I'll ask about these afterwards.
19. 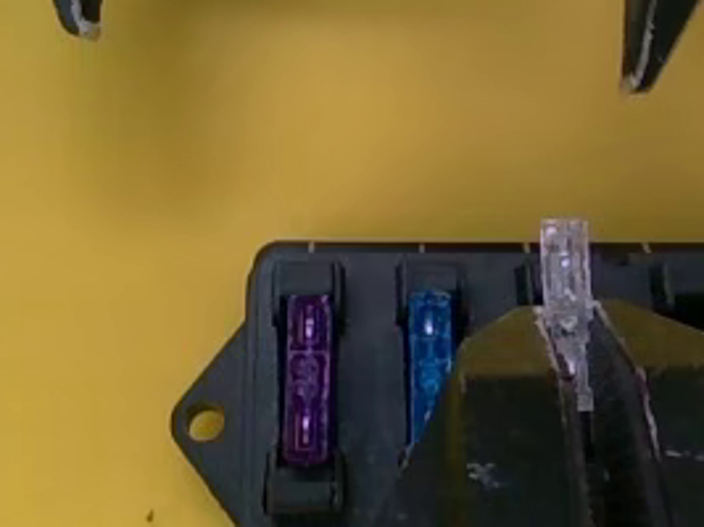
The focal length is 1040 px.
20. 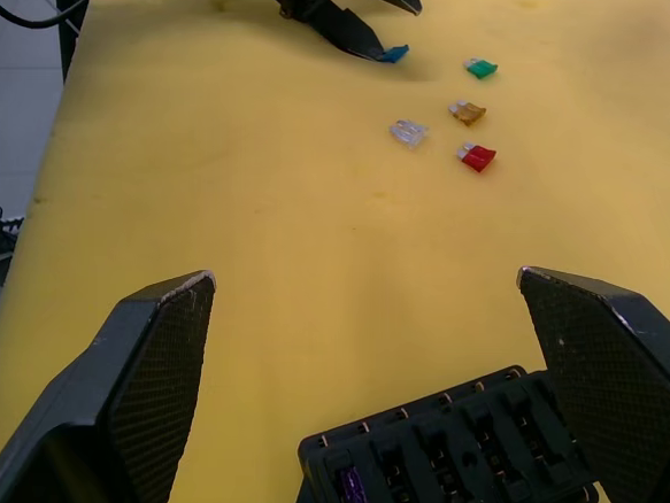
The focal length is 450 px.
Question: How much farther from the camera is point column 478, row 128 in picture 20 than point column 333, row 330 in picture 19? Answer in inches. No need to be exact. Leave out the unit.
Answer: 6

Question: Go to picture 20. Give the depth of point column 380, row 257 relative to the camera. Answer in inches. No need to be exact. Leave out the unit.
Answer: 9

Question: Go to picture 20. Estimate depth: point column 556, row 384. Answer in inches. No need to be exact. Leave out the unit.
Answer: 4

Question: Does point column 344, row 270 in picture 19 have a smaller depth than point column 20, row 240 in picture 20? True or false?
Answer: True.

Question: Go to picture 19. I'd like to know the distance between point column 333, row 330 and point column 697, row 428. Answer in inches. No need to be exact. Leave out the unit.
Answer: 3

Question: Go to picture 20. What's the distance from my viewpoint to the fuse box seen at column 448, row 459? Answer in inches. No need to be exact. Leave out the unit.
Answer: 6

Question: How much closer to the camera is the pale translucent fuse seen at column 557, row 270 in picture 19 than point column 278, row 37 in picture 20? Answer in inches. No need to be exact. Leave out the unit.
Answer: 9

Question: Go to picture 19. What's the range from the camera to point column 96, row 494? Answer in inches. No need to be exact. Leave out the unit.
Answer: 6

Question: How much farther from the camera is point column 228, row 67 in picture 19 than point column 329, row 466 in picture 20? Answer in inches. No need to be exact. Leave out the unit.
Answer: 1

